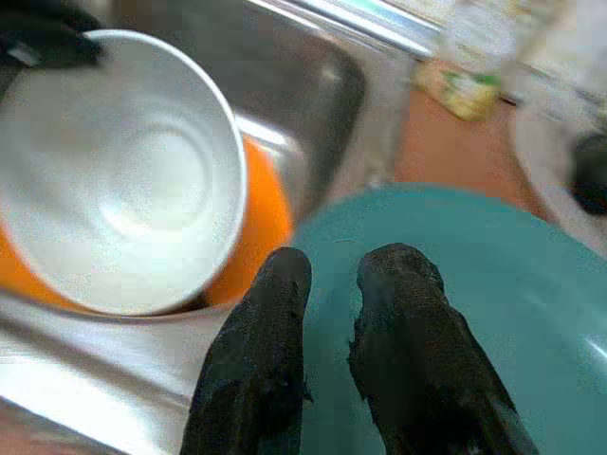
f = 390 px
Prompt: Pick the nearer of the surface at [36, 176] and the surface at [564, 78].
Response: the surface at [36, 176]

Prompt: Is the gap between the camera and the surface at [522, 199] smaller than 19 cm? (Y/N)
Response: N

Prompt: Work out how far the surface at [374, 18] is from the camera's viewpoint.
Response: 43.8 cm

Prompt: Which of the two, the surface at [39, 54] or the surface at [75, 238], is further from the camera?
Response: the surface at [75, 238]

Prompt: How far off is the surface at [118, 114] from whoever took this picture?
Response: 24.1 cm

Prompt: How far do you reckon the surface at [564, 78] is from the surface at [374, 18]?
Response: 22.9 cm

